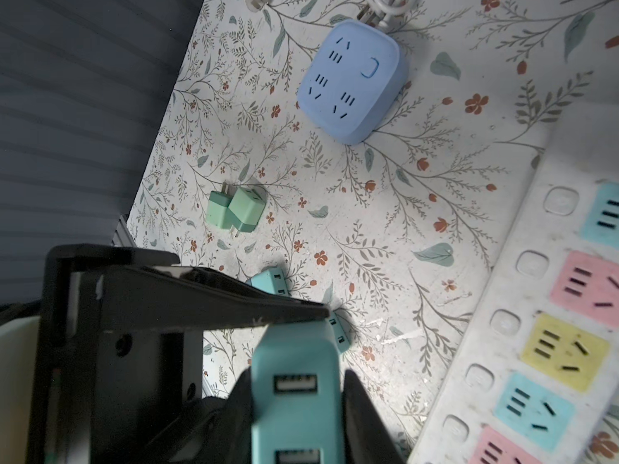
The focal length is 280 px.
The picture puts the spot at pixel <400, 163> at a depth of 276 millimetres.
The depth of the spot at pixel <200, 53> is 485 millimetres.
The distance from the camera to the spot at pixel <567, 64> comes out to 209 millimetres.
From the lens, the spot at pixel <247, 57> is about 414 millimetres away.
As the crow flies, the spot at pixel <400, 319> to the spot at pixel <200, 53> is 517 millimetres.
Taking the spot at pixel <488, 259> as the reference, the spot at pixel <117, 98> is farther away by 281 millimetres.
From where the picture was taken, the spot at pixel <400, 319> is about 270 millimetres away.
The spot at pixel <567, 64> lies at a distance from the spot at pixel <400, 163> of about 131 millimetres.
